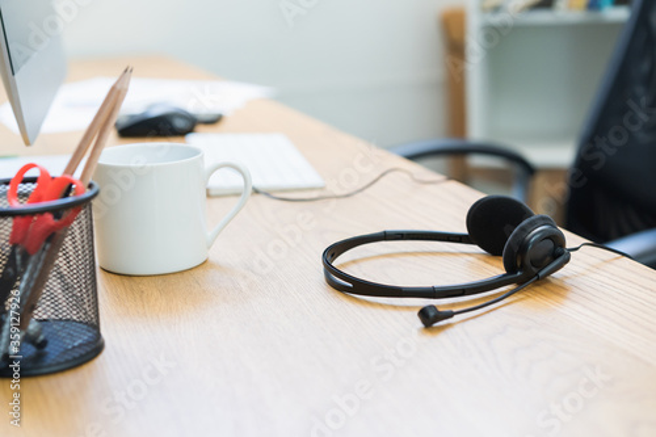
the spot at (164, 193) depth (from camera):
0.858 m
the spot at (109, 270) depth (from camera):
0.886 m
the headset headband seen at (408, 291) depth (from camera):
0.823 m
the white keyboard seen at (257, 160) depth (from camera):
1.200 m
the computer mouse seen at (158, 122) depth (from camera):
1.351 m
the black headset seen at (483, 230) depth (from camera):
0.912 m
